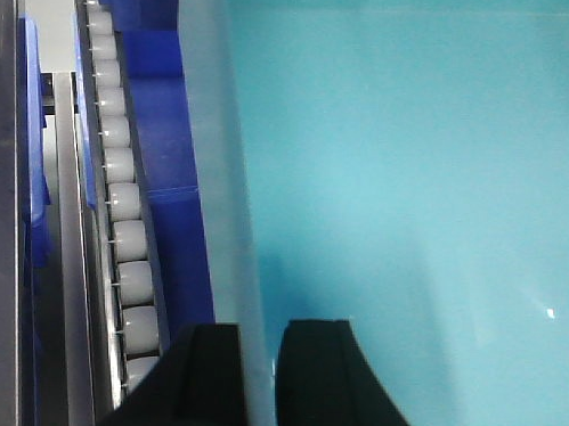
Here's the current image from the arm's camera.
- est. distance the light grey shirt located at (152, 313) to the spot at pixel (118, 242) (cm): Not in view
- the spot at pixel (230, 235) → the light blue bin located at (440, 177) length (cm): 11.3
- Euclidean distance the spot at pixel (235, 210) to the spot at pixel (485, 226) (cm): 12.9
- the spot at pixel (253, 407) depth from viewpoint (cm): 8.8
